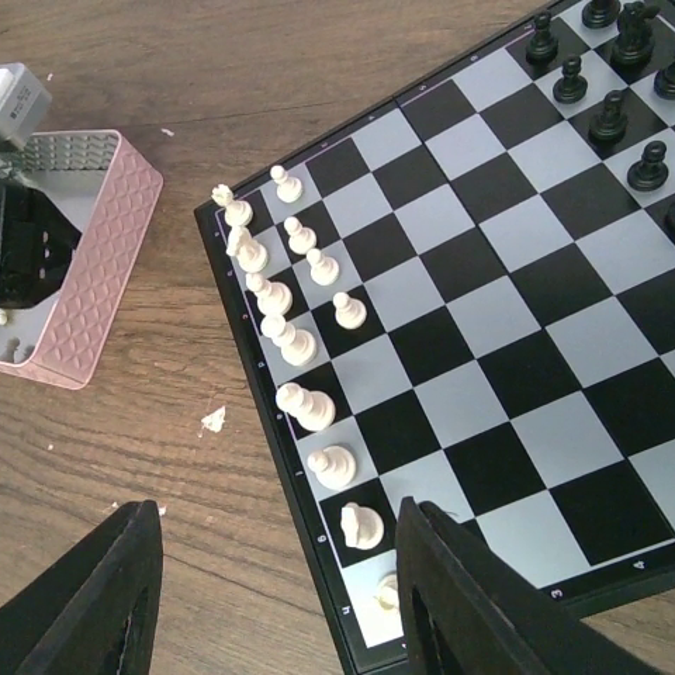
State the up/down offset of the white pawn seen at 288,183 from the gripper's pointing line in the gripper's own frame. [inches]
0.7 up
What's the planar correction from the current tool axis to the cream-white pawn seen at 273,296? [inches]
0.1 left, 1.3 down
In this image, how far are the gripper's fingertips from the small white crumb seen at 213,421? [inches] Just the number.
8.9
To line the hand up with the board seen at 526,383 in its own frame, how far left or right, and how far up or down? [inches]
4.4 right, 2.0 down
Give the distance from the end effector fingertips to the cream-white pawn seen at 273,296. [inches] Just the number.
8.2
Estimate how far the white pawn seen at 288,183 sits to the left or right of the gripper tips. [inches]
0.3 right
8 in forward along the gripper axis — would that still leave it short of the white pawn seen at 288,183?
yes
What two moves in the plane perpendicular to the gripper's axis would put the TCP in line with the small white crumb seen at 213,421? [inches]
1.4 left, 4.2 down
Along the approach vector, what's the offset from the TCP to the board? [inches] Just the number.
5.5
